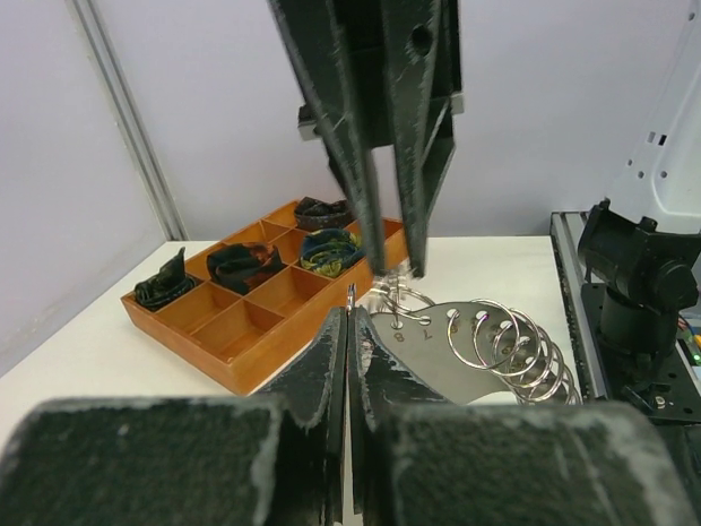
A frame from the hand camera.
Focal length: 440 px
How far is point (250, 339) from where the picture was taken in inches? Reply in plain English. Point (250, 339) is at a depth of 21.9 inches.
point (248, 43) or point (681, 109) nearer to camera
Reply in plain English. Comparing how far point (248, 43) and point (681, 109) are from the camera, the nearer is point (681, 109).
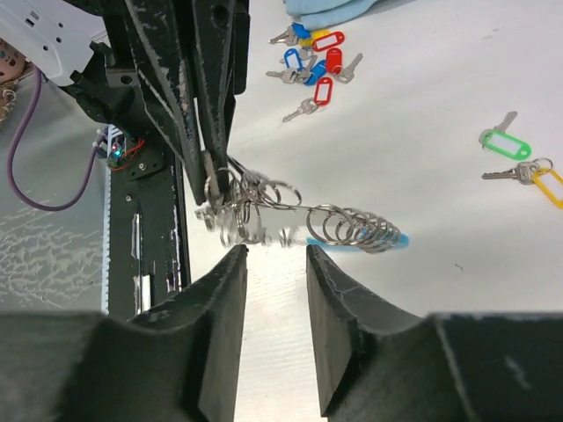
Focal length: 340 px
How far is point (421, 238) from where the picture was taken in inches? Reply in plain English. Point (421, 238) is at a depth of 14.5 inches.
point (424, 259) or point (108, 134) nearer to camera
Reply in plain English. Comparing how far point (424, 259) and point (108, 134) are from the camera, the nearer is point (424, 259).
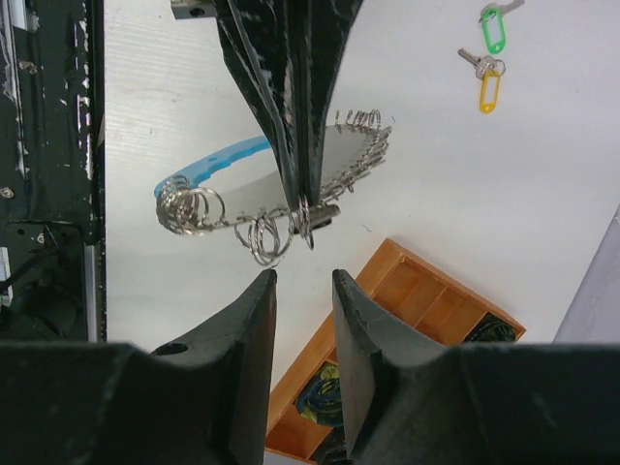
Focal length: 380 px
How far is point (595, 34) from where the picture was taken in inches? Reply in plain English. Point (595, 34) is at a depth of 17.8 inches.
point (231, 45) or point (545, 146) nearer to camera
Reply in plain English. Comparing how far point (231, 45) and point (545, 146) are from the camera, the nearer is point (231, 45).
